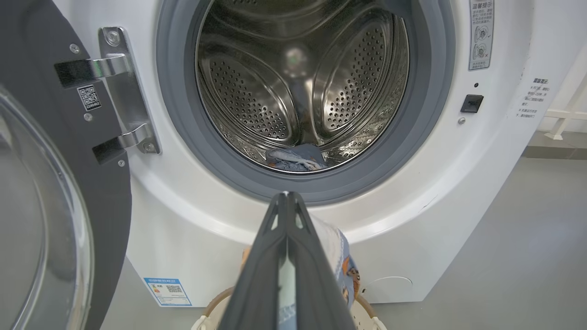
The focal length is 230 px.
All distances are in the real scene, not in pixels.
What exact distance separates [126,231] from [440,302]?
0.637 m

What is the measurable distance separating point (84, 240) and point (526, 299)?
861 mm

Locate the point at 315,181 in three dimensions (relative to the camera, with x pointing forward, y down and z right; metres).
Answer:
(0.353, 0.032, 0.035)

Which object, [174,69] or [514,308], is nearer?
[174,69]

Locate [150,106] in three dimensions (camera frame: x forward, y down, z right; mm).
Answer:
(247, -63, -161)

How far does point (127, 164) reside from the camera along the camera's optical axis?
23.7cm

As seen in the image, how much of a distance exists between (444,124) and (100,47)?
1.277 feet

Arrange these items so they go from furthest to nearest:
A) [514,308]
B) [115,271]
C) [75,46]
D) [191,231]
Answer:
[514,308], [191,231], [115,271], [75,46]

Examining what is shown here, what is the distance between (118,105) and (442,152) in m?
0.391

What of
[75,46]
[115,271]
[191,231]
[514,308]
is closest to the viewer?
[75,46]

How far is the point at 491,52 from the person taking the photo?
0.230 meters

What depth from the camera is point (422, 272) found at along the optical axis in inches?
16.57

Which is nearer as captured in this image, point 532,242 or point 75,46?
point 75,46

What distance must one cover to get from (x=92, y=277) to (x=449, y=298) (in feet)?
2.214

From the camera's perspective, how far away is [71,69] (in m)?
0.171

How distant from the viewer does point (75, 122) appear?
17.7 cm

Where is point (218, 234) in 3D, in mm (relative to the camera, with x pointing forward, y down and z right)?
(339, 111, -114)

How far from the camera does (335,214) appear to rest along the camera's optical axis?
350 mm

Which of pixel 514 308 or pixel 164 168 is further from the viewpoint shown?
pixel 514 308

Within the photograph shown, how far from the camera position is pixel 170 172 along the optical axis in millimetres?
294

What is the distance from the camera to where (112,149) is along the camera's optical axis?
22.4cm

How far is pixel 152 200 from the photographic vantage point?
11.76 inches

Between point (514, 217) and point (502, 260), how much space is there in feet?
0.818
